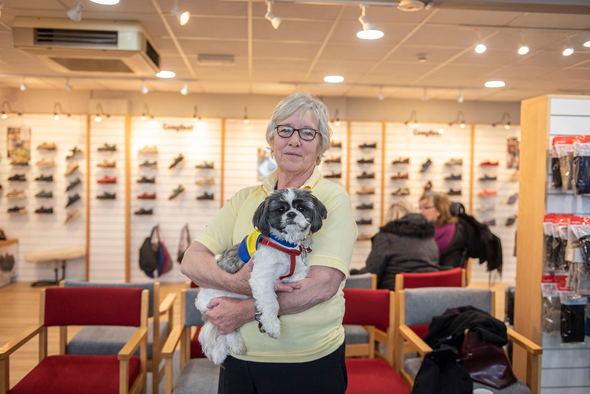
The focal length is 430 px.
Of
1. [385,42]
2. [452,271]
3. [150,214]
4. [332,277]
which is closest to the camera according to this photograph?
[332,277]

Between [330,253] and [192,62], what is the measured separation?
4583mm

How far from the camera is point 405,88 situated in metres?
6.85

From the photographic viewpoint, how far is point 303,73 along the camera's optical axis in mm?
5965

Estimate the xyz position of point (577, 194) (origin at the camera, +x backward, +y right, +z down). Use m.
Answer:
(-2.85, 1.85, -0.02)

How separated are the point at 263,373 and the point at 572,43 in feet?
15.0

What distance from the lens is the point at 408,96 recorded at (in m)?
7.58

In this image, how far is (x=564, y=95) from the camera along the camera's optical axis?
2901mm

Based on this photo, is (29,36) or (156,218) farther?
(156,218)

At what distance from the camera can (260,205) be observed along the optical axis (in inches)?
59.0

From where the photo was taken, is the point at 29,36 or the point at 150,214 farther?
the point at 150,214

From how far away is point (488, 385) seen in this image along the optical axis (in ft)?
8.74

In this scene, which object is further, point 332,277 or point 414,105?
point 414,105

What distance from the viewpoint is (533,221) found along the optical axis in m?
3.03

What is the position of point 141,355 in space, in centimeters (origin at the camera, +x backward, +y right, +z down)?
(-287, -101, 105)

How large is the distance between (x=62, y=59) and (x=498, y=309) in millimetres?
6087

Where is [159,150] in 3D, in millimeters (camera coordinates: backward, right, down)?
(-7347, -2296, -784)

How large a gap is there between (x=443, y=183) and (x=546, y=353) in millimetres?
5066

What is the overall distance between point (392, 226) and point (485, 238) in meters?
1.28

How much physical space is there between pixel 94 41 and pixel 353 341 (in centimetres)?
349

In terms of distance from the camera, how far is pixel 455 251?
444 centimetres

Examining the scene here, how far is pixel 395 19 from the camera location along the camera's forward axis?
377 centimetres

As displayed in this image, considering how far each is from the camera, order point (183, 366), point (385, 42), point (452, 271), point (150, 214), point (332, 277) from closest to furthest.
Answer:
point (332, 277), point (183, 366), point (452, 271), point (385, 42), point (150, 214)
